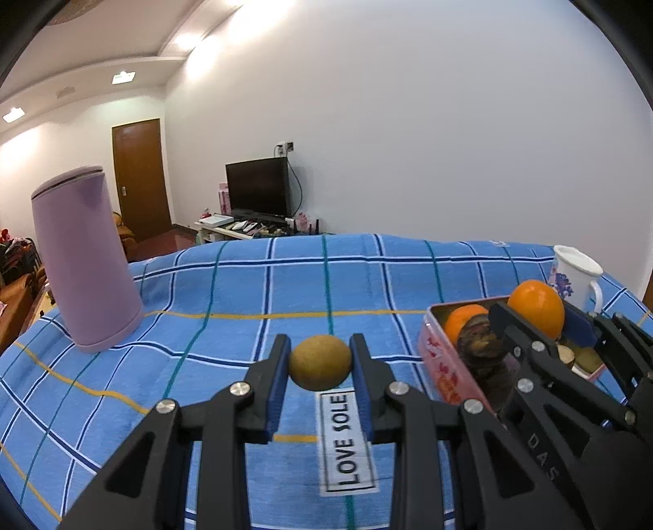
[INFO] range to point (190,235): 347.3 cm.
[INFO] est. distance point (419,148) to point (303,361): 134.5 cm.
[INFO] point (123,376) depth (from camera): 18.0 cm.
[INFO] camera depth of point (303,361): 10.4 cm.
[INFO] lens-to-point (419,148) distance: 110.7 cm.
